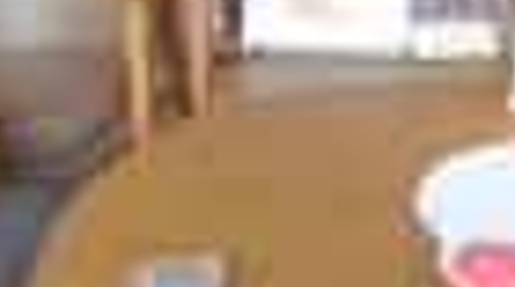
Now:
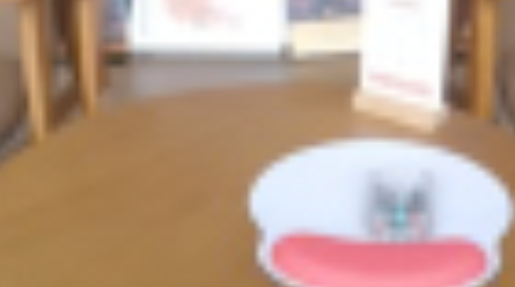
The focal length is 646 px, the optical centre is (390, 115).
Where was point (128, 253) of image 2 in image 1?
[285, 261]
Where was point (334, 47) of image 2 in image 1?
[460, 49]
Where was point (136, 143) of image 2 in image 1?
[275, 139]
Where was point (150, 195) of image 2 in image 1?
[301, 195]
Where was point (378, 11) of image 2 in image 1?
out of view
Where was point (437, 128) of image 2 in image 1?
out of view
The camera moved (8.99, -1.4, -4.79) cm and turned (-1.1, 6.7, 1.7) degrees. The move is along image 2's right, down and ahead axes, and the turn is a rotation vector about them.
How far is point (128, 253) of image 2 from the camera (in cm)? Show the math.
In image 1: (285, 261)
Lens distortion: too large to triangulate
Estimated depth ≈ 49.2 cm
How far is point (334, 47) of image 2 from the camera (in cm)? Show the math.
In image 1: (460, 49)
Lens distortion: small
With the camera's turn undone = (460, 49) rotated by (1.1, -6.7, -1.7) degrees = (382, 36)
Parallax in x = 382 - 334 = 48 px
Pixels from centre = 382 - 390 = -8 px
Depth = (focal length * move right - pixels from centre * move ahead) / parallax = (646 * 8.99 - (-8) * (-4.79)) / 48 = (5807.54 - 38.32) / 48 = 5769.22 / 48 = 120.2 cm
